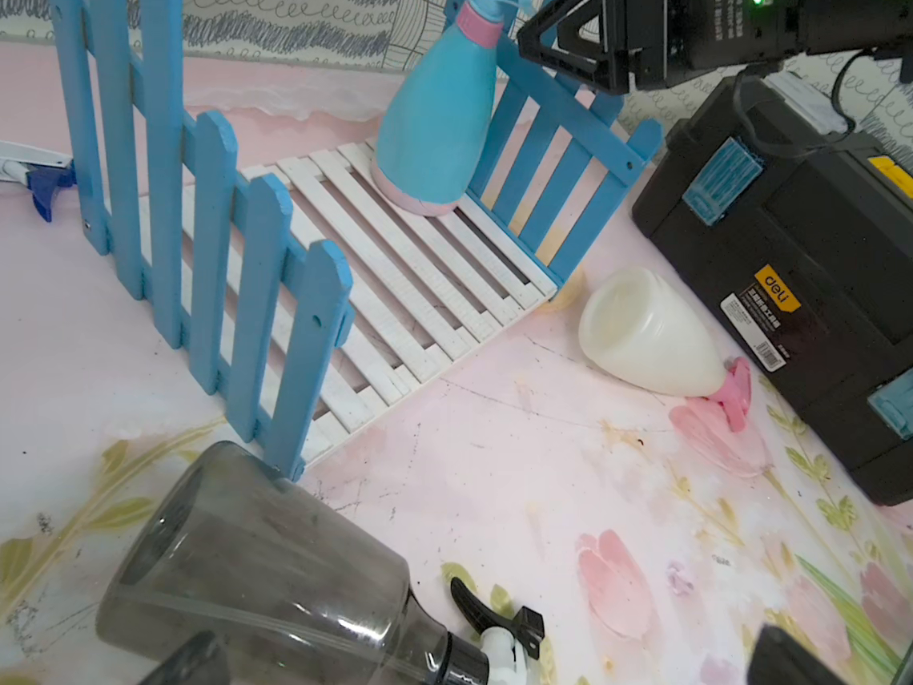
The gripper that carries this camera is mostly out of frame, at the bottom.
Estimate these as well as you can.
How far does the arm still need to advance before the fingertips are even with the light-blue bottle @ (431, 137)? Use a full sentence.
The forward offset of the light-blue bottle @ (431, 137) from the gripper's fingertips along the gripper's pointing direction is 14.5 inches.
how should the end effector move to reach the blue trigger @ (46, 177), relative to itself
Use a full sentence.
The end effector reaches the blue trigger @ (46, 177) with its fingertips after moving 10.8 inches to the left, 1.1 inches up and 11.1 inches forward.
what's the side-to-side gap from the fingers to the light-blue bottle @ (431, 137)
Use a full sentence.
I need to move sideways to line up with the light-blue bottle @ (431, 137), and the move is 1.7 inches to the left.
Work out whether, in its camera frame, the gripper shifts up or down to point straight at the light-blue bottle @ (431, 137). Use a full sentence.
The gripper, to aim squarely at the light-blue bottle @ (431, 137), must move in the image up.
